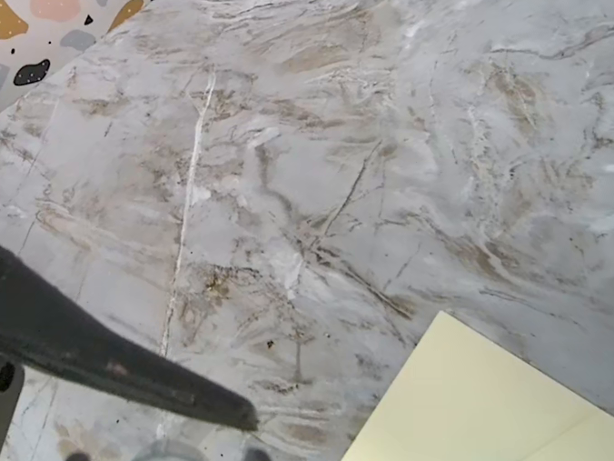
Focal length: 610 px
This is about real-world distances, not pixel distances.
A straight line from pixel (321, 58) to pixel (290, 170) would be 12 cm long.
Of pixel (290, 170) and pixel (406, 361), nearest the camera position is pixel (406, 361).
The z-distance from the camera to pixel (321, 58) is 57 cm.
Of pixel (19, 21) and pixel (66, 373), the one farther from the camera is pixel (19, 21).
